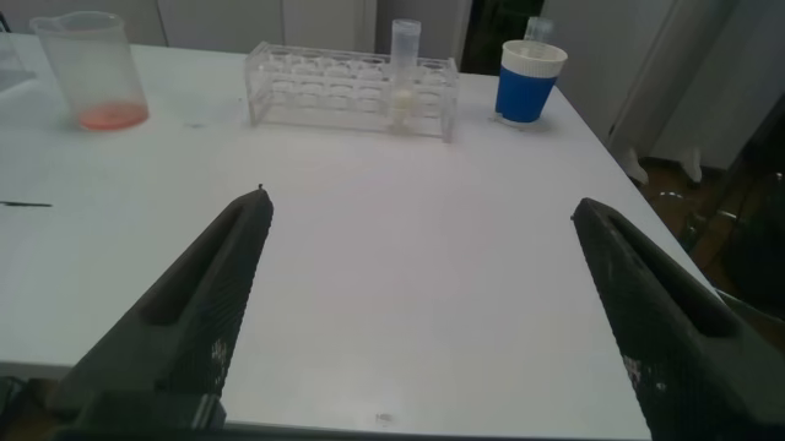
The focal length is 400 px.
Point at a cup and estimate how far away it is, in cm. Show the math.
Pixel: (532, 59)
Opposite edges: (526, 123), (536, 41)
Apparent span = sqrt((536 - 526)**2 + (123 - 41)**2) = 83 px
Physical span ~ 9.9 cm
Depth = focal length * physical span / apparent span = 400 * 9.9 / 83 = 47.7 cm
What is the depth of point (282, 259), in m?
0.309
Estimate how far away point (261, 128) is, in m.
0.466
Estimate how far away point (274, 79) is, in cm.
45.6
